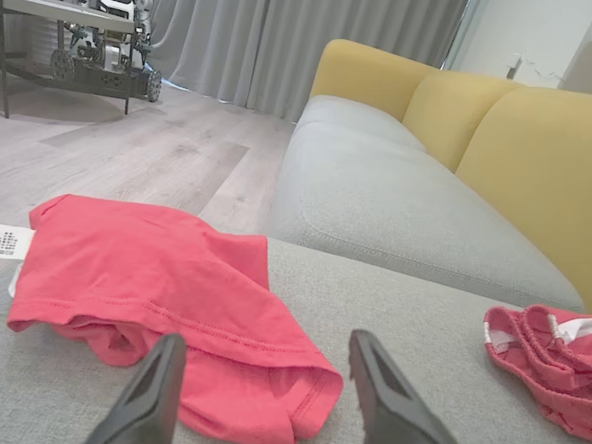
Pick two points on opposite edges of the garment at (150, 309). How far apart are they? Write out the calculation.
Real span ≈ 21.0 cm
Endpoints: (22, 269), (331, 366)
Apparent span = √((331 - 22)² + (366 - 269)²) = 324 px
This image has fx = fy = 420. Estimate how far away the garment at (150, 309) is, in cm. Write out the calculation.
Depth = focal length × real span / apparent span = 420 × 21.0 / 324 = 27.2 cm
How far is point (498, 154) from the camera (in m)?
1.22
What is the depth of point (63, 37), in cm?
231.5
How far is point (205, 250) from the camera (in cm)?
28.0
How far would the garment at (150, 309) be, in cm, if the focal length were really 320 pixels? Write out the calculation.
Depth = focal length × real span / apparent span = 320 × 21.0 / 324 = 20.7 cm
